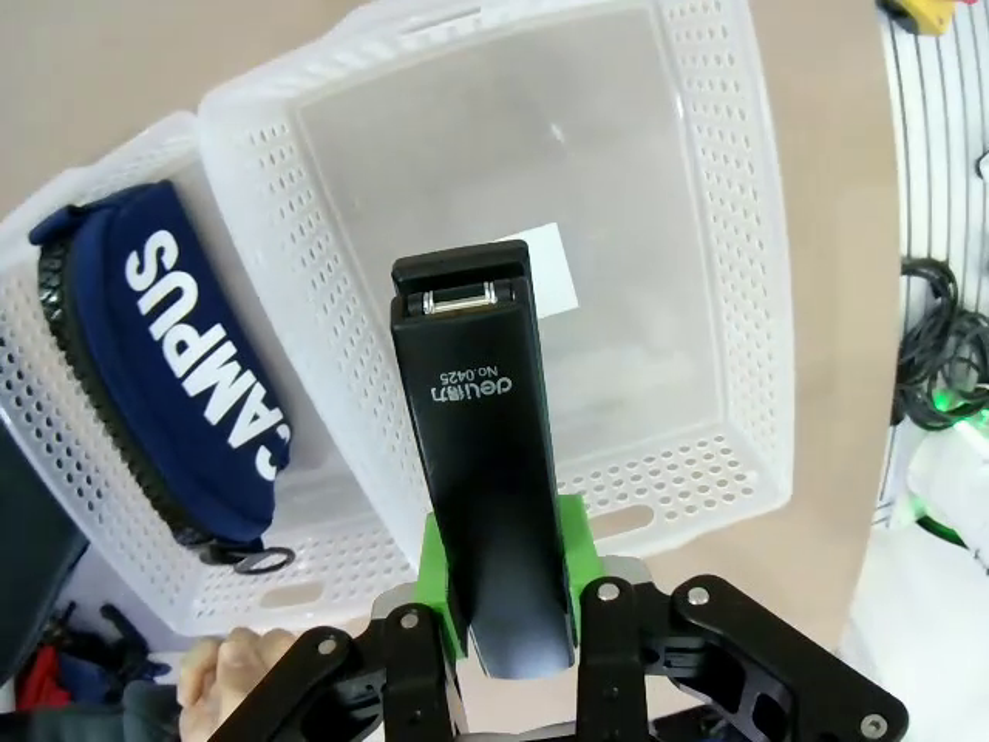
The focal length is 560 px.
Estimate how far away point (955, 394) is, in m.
0.484
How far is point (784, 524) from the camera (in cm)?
41.0
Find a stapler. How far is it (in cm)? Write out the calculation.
Pixel: (482, 449)
Endpoints: (425, 471), (552, 455)
Size in the image = √((552 − 425)² + (471 − 455)²) = 128 px
Actual size ≈ 2.6 cm
Depth = focal length × actual size ÷ size in the image = 560 × 2.6 ÷ 128 = 11.4 cm
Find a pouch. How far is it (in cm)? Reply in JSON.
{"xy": [178, 364], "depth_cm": 24.7}
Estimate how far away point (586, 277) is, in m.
0.295
